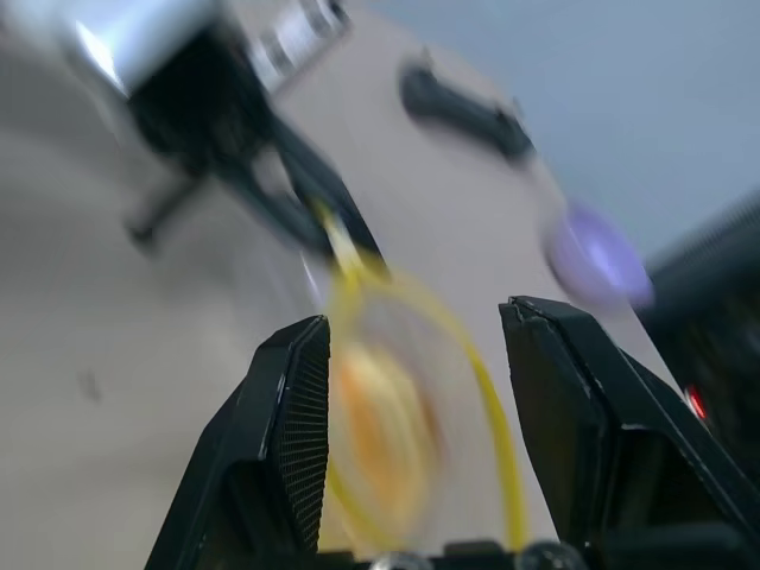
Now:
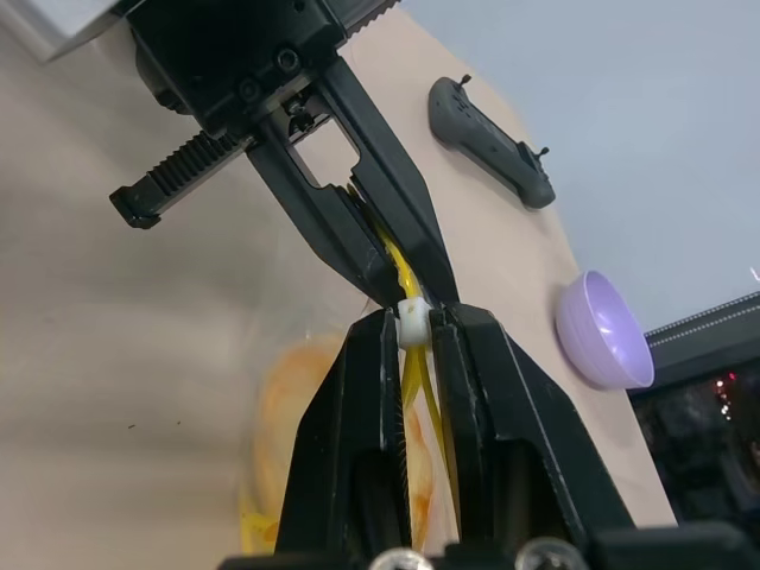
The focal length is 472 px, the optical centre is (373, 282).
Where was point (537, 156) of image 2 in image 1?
[510, 109]
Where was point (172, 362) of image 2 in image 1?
[204, 321]
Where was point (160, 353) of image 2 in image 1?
[194, 315]
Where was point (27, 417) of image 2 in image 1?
[107, 366]
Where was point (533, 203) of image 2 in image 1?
[512, 152]
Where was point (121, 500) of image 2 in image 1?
[183, 419]
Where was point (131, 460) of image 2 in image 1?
[185, 392]
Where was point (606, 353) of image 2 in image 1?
[599, 279]
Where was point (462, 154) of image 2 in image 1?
[438, 125]
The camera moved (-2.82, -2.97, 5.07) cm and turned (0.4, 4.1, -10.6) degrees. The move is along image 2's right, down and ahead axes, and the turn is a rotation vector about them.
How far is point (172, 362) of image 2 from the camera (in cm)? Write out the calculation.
Match in image 1: (204, 321)
Lens distortion: small
Corrected for the turn = (204, 321) rotated by (-0.4, -4.1, 10.6) degrees = (160, 290)
Parallax in y = 290 - 362 = -72 px
Pixels from centre = 290 - 282 = 8 px
Depth = (focal length * move down - pixels from centre * move ahead) / parallax = (472 * (-2.97) - 8 * 5.07) / (-72) = (-1401.84 - 40.56) / (-72) = -1442.4 / (-72) = 20.0 cm
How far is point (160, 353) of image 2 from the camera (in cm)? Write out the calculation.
Match in image 1: (194, 315)
Lens distortion: small
Corrected for the turn = (194, 315) rotated by (-0.4, -4.1, 10.6) degrees = (151, 282)
Parallax in y = 282 - 353 = -71 px
Pixels from centre = 282 - 282 = 0 px
Depth = (focal length * move down - pixels from centre * move ahead) / parallax = (472 * (-2.97) - 0 * 5.07) / (-71) = (-1401.84 - 0) / (-71) = -1401.84 / (-71) = 19.7 cm
